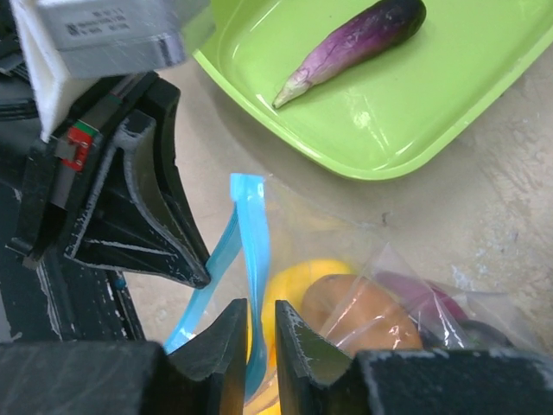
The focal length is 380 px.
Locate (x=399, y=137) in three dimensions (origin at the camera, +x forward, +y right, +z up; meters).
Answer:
(0.369, 0.120, 0.069)

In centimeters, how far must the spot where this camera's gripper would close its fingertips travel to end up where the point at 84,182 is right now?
8.7

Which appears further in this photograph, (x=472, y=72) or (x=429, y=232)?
(x=472, y=72)

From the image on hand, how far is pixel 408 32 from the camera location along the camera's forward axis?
1.211ft

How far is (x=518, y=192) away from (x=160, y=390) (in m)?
0.388

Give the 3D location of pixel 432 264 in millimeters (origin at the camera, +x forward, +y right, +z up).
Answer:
(339, 140, -51)

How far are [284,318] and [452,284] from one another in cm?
26.9

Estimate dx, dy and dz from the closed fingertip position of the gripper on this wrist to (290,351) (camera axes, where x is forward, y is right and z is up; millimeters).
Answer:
(-59, 9, 4)

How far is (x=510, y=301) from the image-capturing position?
0.324 metres

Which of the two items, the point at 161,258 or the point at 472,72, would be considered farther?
the point at 472,72

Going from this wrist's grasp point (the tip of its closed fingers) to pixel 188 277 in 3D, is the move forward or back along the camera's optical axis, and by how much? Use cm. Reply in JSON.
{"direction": "forward", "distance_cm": 7.7}

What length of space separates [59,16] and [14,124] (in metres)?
0.070

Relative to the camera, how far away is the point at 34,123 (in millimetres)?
153

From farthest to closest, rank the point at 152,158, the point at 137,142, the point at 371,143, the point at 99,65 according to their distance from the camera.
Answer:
the point at 371,143, the point at 152,158, the point at 137,142, the point at 99,65

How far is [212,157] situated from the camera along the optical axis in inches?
15.52

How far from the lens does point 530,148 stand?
1.162 ft

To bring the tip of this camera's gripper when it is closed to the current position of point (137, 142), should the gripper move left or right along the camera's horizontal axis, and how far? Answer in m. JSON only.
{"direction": "left", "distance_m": 0.048}

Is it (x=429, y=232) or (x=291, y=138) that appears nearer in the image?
(x=291, y=138)

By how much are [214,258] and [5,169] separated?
0.377ft

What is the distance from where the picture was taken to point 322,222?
0.362 metres

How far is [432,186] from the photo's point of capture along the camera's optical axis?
0.357 meters

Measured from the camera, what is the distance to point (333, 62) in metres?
0.366

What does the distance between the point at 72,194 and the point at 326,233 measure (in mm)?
245

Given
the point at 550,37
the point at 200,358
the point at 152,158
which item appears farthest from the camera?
the point at 550,37

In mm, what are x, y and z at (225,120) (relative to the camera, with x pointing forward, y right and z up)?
(403, -55, 93)

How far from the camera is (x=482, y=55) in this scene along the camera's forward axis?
0.378m

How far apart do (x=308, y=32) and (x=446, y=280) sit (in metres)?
0.292
